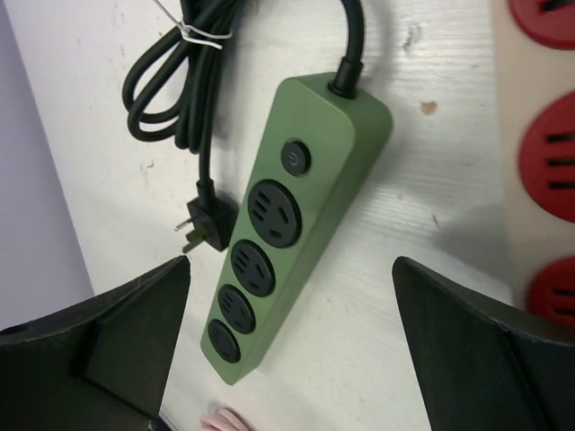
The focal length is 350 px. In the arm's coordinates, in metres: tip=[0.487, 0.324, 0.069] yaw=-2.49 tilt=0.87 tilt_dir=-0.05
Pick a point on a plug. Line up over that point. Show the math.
Plug: pixel (212, 213)
Going straight down, the gripper lands at: (356, 230)
Gap right in the image ≈ -0.098 m
Gap up in the image ≈ -0.008 m (measured parallel to the ground, though from here the point appears above the landing spot)
Image right, in the arm's axes = (cos(yaw), sin(yaw)) = (cos(-2.49), sin(-2.49)) = (-0.795, -0.606)
Image up, in the arm's axes = (-sin(yaw), cos(yaw)) = (0.606, -0.795)
Move = gap right × image right + gap up × image up = -0.098 × (-0.795, -0.606) + (-0.008) × (0.606, -0.795) = (0.073, 0.066) m
New position = tip + move = (0.487, 0.324) + (0.073, 0.066) = (0.560, 0.390) m
Distance to move = √(0.073² + 0.066²) = 0.098 m
Lined up before moving (within 0.02 m)? 0.098 ≥ 0.02, so no
